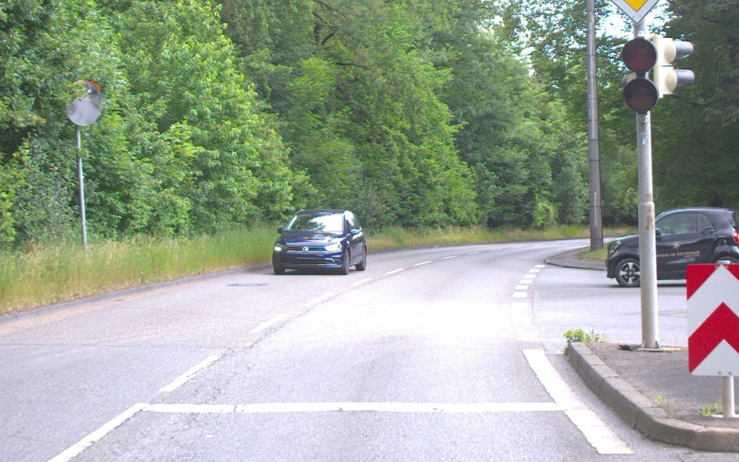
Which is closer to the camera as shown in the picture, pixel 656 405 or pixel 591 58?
pixel 656 405

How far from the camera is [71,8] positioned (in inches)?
1107

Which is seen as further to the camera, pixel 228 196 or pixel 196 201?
pixel 228 196

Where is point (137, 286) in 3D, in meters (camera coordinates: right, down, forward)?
(-4.07, 0.97, 27.72)

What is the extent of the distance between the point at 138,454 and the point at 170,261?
20.5 m

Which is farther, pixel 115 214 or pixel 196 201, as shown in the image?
pixel 196 201

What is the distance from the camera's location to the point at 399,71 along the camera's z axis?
64755 mm

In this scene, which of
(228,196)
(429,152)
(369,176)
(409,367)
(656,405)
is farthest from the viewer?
(429,152)

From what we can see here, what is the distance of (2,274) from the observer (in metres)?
21.0

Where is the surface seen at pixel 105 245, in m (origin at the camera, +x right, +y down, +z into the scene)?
(-4.78, 0.26, 28.62)

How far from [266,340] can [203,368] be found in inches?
120

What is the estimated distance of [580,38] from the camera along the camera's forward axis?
53275 mm

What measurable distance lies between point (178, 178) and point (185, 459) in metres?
24.1

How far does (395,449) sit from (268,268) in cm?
2904

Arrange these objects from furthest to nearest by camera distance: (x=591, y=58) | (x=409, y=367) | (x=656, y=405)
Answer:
(x=591, y=58), (x=409, y=367), (x=656, y=405)

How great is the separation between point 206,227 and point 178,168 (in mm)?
3432

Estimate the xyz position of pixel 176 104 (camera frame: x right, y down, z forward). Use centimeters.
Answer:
(-459, -298, 3763)

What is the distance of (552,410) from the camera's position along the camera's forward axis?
12.6 m

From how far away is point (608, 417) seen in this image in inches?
481

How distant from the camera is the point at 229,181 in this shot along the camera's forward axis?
124 ft

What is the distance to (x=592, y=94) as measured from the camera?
53942mm

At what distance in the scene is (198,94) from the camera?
37385mm

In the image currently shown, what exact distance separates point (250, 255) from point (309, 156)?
560 inches
